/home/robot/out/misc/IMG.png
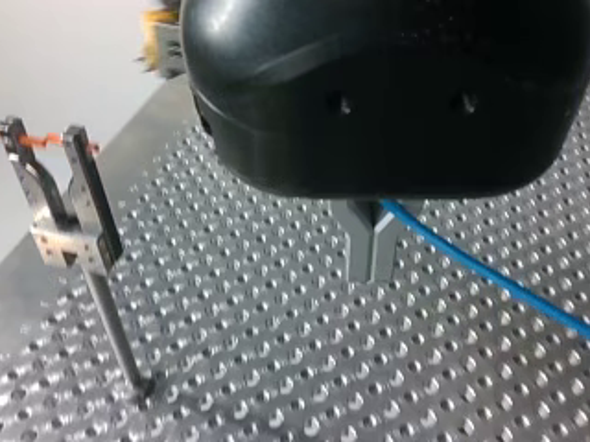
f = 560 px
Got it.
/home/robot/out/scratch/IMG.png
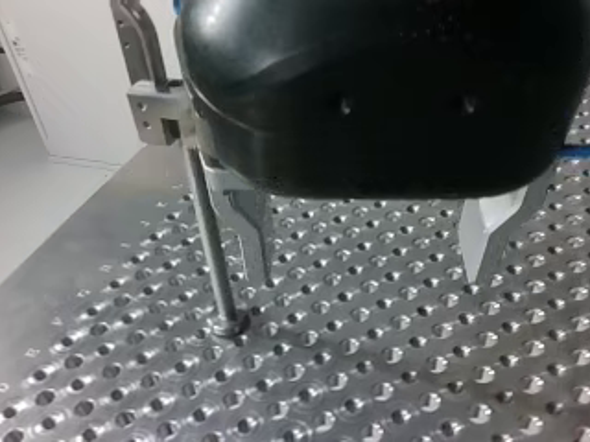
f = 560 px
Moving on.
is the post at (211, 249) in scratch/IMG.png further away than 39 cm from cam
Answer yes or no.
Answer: no
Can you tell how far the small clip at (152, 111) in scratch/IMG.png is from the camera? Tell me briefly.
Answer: It's about 19.7 cm away.
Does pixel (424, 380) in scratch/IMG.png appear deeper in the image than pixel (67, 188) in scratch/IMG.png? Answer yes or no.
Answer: no
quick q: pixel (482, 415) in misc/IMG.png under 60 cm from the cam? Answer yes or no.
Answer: yes
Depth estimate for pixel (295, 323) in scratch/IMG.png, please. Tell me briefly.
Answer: It's 27.2 cm away.
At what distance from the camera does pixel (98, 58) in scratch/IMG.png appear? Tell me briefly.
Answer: That's 144.3 cm.
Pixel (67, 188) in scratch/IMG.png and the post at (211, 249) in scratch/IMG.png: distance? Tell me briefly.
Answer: My estimate is 149.2 cm.
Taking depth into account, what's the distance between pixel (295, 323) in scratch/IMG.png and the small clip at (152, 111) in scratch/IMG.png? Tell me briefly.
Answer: Somewhere around 12.5 cm.
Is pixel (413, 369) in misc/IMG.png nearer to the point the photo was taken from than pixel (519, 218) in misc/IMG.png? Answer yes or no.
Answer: yes
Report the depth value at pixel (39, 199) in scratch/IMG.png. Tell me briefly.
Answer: Estimated at 158.0 cm.
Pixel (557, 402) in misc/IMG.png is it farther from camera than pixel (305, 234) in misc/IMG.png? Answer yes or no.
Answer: no
